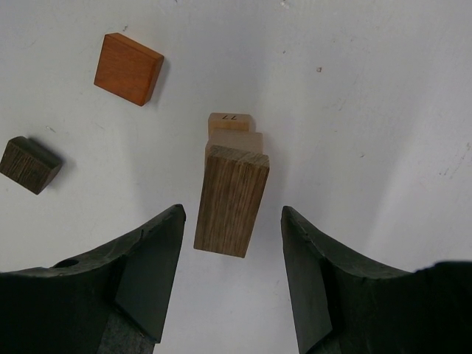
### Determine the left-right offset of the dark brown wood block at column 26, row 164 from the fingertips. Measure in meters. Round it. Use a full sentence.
Seen from the wrist camera, the dark brown wood block at column 26, row 164 is offset from the fingertips by 0.14 m left.

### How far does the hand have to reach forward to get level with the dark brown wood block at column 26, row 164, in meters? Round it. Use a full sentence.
Along where the gripper points, the separation between its tips and the dark brown wood block at column 26, row 164 is 0.04 m.

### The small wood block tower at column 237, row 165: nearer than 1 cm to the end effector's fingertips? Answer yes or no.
No

